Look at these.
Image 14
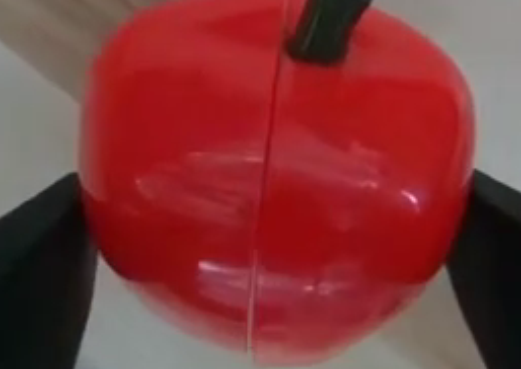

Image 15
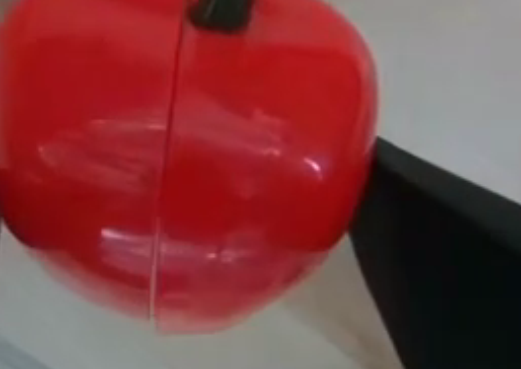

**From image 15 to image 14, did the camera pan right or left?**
left

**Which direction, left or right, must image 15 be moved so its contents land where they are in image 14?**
right

